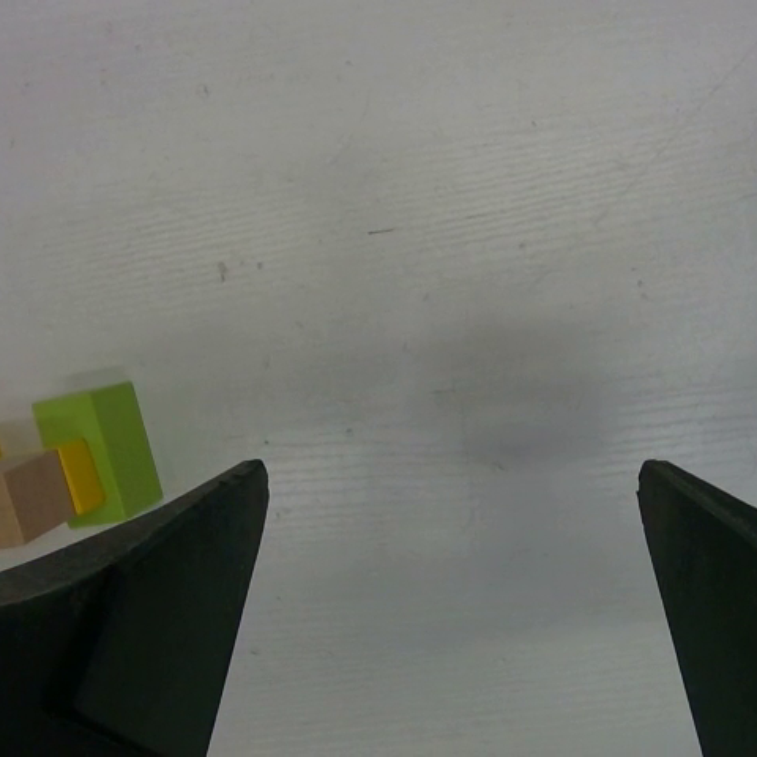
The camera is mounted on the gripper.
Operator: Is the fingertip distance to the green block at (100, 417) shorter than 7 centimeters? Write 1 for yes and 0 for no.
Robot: 0
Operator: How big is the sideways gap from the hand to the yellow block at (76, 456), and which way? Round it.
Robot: 13 centimeters left
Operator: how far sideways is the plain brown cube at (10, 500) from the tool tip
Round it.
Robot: 14 centimeters left
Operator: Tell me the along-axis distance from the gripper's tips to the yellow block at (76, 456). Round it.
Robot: roughly 4 centimeters
